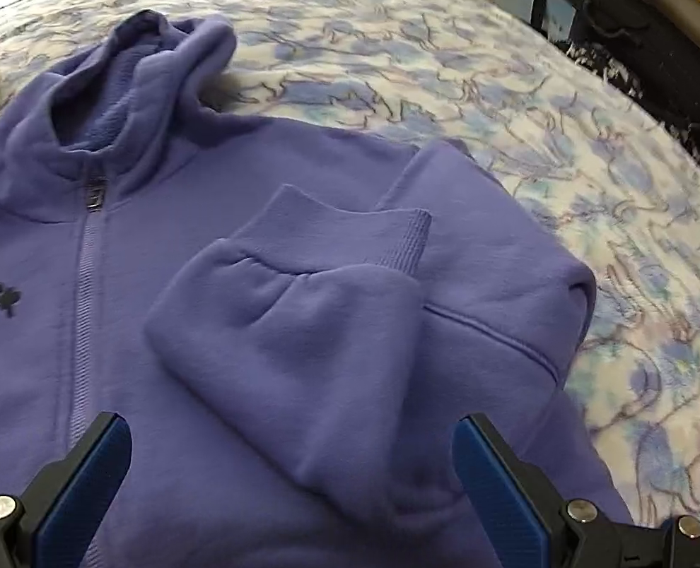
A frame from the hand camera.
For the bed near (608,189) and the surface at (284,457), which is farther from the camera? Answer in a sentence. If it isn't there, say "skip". For the bed near (608,189) versus the surface at (284,457), the deeper object is the bed near (608,189).
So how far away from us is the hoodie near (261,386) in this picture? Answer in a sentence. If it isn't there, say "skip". Looking through the camera, the hoodie near (261,386) is about 173 mm away.
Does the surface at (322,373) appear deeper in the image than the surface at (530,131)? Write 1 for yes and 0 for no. 0
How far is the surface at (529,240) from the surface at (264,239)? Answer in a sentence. In the real scene, the surface at (529,240) and the surface at (264,239) are separated by 128 mm, point to point.
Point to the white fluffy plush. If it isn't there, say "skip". skip
